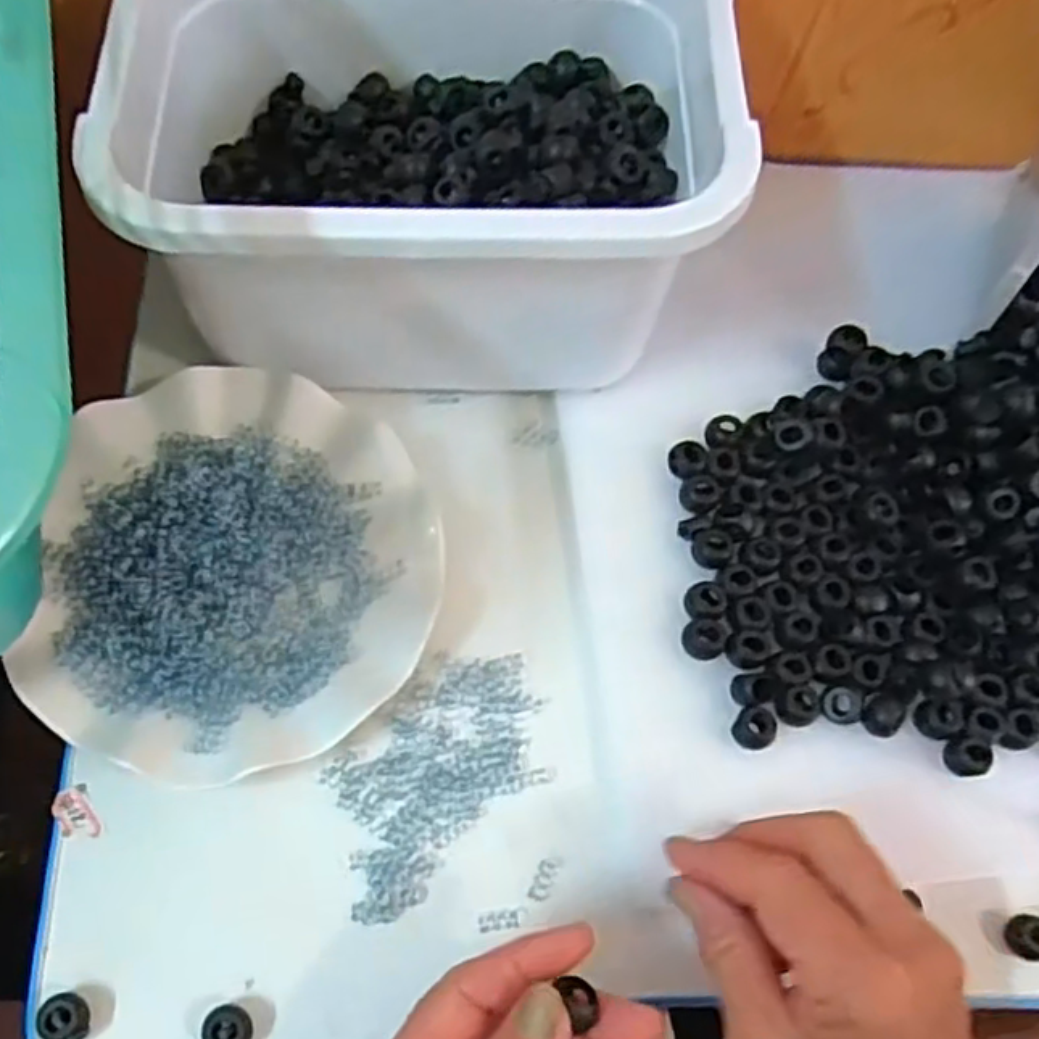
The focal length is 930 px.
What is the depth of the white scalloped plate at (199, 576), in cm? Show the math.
Edge pixels: (41, 570), (446, 570)
Actual size ~ 17.3 cm
Apparent size = 446 - 41 = 405 px
Distance = focal length * actual size / apparent size = 930 * 17.3 / 405 = 39.7 cm
